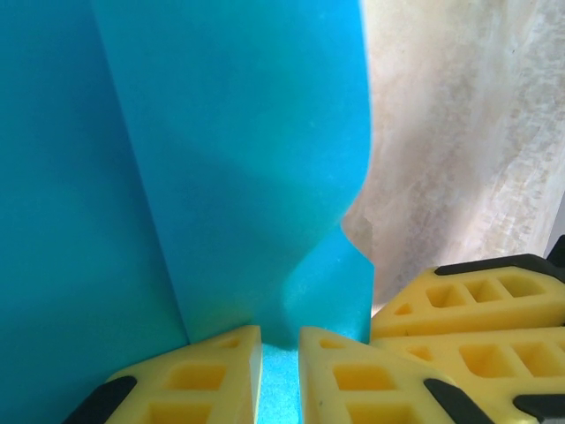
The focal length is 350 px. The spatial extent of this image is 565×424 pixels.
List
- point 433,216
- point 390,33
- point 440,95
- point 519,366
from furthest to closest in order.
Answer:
point 433,216, point 440,95, point 390,33, point 519,366

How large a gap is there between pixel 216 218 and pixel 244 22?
0.04 metres

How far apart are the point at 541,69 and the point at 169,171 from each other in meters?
0.25

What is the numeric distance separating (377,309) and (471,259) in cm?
11.6

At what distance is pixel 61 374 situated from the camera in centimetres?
6.0

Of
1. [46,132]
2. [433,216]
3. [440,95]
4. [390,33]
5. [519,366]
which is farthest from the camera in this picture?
[433,216]

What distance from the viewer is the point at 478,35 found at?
137 mm

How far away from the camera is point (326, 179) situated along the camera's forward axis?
9.7cm

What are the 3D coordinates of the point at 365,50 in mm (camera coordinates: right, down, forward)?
(23, -44, 92)

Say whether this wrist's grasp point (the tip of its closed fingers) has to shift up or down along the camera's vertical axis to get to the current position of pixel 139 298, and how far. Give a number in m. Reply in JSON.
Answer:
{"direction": "up", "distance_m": 0.018}

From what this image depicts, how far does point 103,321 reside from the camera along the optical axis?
6.4 cm

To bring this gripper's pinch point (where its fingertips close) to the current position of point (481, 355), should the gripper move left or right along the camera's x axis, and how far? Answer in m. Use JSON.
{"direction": "right", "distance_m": 0.045}

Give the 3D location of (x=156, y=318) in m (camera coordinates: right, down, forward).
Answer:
(-0.025, 0.021, 0.071)

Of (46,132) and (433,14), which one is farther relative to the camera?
(433,14)

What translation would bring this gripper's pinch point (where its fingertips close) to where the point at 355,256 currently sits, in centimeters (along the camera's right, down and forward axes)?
(2.5, -2.0, 2.2)

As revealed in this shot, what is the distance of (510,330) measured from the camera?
0.08m

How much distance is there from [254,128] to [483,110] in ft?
0.46

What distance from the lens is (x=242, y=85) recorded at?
7.1 cm

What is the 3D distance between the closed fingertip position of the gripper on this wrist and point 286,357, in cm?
1.1

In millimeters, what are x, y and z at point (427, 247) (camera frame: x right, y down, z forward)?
(71, 15, 163)

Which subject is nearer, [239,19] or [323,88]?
[239,19]

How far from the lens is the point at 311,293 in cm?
10.3

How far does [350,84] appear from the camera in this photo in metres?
0.09

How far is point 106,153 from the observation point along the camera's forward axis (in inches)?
2.22

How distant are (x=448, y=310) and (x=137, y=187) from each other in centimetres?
7.9

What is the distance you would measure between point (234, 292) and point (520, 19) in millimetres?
186

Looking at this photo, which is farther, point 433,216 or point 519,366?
point 433,216
